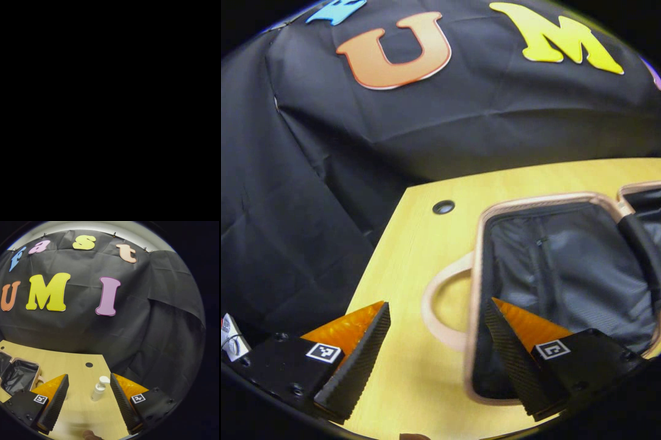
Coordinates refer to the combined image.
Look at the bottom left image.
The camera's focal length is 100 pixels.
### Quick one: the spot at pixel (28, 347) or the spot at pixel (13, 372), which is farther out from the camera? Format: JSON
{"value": "spot at pixel (28, 347)"}

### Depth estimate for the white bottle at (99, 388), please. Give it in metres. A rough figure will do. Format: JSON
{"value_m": 0.34}

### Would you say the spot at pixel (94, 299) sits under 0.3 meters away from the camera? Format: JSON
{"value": false}

